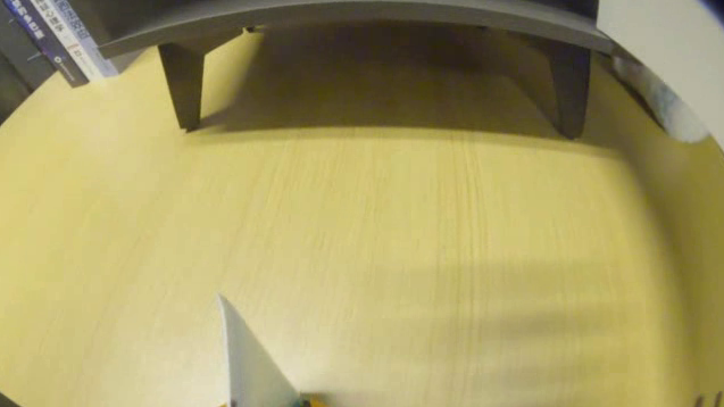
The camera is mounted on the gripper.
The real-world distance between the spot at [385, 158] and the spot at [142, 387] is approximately 24 centimetres.
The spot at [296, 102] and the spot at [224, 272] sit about 18 centimetres from each other.
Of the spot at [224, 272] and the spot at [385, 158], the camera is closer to the spot at [224, 272].
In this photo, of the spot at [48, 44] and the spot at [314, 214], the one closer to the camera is the spot at [314, 214].
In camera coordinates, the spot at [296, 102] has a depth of 32 centimetres.
